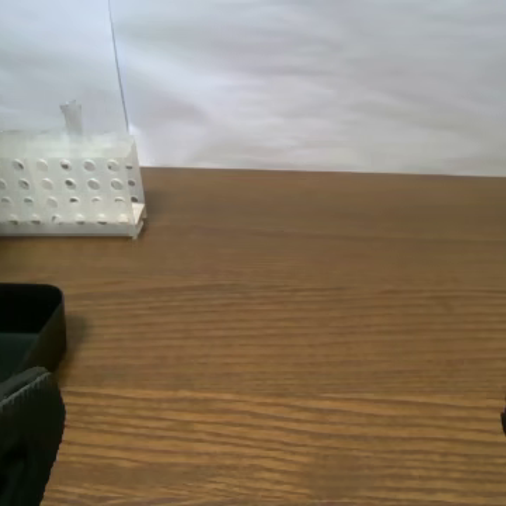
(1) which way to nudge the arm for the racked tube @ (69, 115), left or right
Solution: Left.
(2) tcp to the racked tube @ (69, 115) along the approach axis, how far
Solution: 35.8 centimeters.
